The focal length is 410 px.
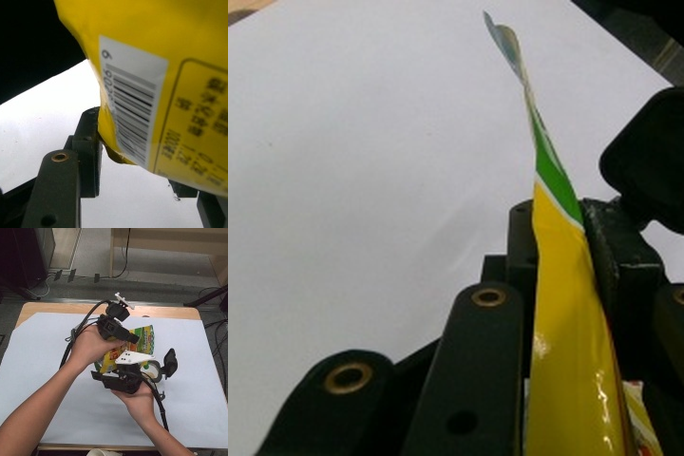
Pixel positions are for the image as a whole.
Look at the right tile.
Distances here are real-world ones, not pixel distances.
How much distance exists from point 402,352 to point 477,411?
22.4cm

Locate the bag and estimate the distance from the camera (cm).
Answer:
(567, 314), 7.9 cm

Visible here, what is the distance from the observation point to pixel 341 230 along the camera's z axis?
0.939 feet

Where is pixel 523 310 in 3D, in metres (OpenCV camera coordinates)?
(0.012, 0.015, 0.072)

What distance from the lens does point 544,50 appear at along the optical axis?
36.8 cm

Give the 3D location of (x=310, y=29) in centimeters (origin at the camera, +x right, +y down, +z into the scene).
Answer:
(-11.0, -15.3, 33.5)

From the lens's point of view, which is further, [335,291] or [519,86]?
[519,86]

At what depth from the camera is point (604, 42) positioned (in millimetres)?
384

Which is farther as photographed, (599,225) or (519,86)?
(519,86)

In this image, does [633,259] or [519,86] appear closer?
[633,259]

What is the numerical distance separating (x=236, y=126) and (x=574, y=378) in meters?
0.30

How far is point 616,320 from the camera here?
0.08 m

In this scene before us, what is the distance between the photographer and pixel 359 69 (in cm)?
33.0

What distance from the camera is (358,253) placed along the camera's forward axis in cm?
28.3

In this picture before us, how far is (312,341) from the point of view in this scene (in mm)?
262

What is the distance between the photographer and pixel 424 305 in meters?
0.28

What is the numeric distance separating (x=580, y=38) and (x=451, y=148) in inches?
7.19

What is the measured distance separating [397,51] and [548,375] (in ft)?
1.06
